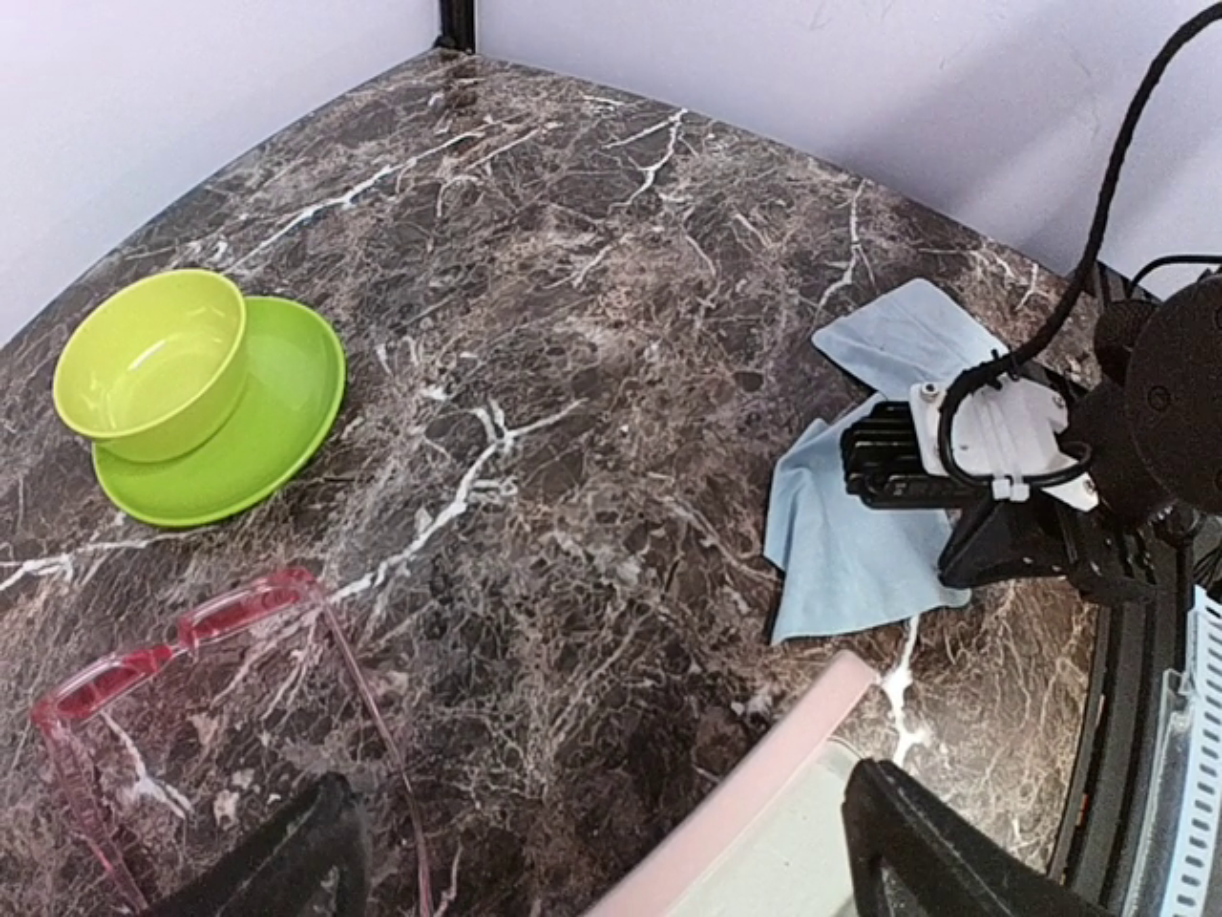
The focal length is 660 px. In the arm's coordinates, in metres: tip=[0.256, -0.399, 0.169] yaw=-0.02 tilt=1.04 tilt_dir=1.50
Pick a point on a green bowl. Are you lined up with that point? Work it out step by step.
Green bowl: at (149, 373)
Where the gripper would land if lowered straight down: (573, 843)
Gap right in the picture ~ -0.242 m
Gap up in the picture ~ 0.208 m
Picture right, in the arm's axes = (cos(yaw), sin(yaw)) = (cos(-0.02), sin(-0.02)) = (1.000, -0.020)
Picture up, in the arm's axes = (-sin(yaw), cos(yaw)) = (0.020, 1.000)
Move = gap right * picture right + gap up * picture up = -0.242 * (1.000, -0.020) + 0.208 * (0.020, 1.000) = (-0.238, 0.213) m
Goal = tip + move = (0.256, -0.399) + (-0.238, 0.213) = (0.018, -0.186) m
Distance to move = sqrt((-0.238)**2 + 0.213**2) = 0.319 m
Lined up (within 0.02 m)? 0.319 >= 0.02, so no
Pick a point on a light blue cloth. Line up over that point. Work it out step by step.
Light blue cloth: at (860, 564)
Where the gripper would land if lowered straight down: (573, 843)
Gap right in the picture ~ 0.133 m
Gap up in the picture ~ 0.119 m
Picture right, in the arm's axes = (cos(yaw), sin(yaw)) = (cos(-0.02), sin(-0.02)) = (1.000, -0.020)
Picture up, in the arm's axes = (-sin(yaw), cos(yaw)) = (0.020, 1.000)
Move = gap right * picture right + gap up * picture up = 0.133 * (1.000, -0.020) + 0.119 * (0.020, 1.000) = (0.135, 0.116) m
Goal = tip + move = (0.256, -0.399) + (0.135, 0.116) = (0.391, -0.283) m
Distance to move = sqrt(0.135**2 + 0.116**2) = 0.178 m
Lined up already (within 0.02 m)? 0.178 >= 0.02, so no
